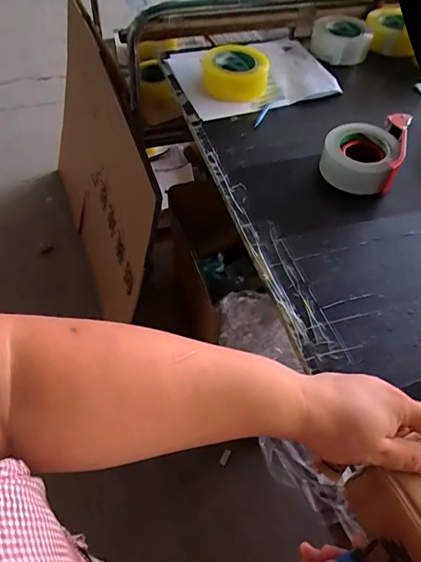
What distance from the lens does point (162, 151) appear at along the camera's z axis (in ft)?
5.389

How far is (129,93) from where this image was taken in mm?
1076

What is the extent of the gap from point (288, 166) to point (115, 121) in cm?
97.2

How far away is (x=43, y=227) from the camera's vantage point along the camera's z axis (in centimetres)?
165.2

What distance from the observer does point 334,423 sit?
315mm

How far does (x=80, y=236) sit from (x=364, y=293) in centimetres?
126.6

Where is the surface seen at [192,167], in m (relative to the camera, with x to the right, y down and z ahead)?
(-0.067, -0.413, 1.599)

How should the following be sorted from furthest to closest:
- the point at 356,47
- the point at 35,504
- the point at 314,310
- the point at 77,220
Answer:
the point at 77,220 → the point at 356,47 → the point at 314,310 → the point at 35,504

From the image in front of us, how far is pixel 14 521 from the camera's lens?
20.9 cm

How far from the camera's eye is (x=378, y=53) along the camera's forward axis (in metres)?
0.960

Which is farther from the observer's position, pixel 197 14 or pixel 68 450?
pixel 197 14

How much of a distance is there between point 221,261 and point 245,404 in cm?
116.3

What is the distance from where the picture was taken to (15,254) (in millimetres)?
1644

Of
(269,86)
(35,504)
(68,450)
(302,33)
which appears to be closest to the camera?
(35,504)

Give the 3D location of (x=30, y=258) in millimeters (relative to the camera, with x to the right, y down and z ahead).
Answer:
(-674, -85, 1653)

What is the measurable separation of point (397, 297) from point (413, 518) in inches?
12.19

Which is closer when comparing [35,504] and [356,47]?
[35,504]

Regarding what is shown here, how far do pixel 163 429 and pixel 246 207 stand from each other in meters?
0.433

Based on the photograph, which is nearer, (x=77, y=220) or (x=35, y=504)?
(x=35, y=504)

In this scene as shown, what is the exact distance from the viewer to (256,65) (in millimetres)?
832

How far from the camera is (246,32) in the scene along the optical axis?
99.4 cm

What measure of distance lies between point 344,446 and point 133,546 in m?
0.959

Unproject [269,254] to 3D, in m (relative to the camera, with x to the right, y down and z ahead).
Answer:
(0.083, -0.036, 0.610)
